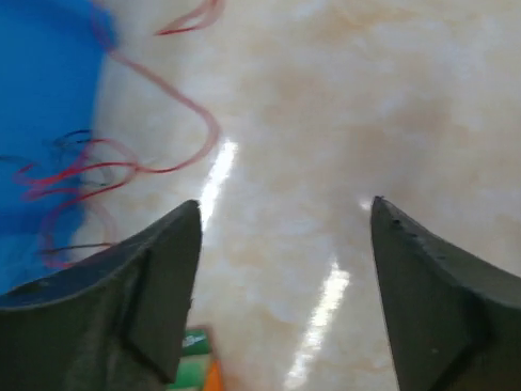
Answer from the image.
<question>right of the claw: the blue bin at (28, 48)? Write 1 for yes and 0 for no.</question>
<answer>0</answer>
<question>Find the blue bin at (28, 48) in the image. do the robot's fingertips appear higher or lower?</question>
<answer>lower</answer>
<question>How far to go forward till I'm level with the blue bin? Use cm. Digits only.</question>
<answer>14.1</answer>
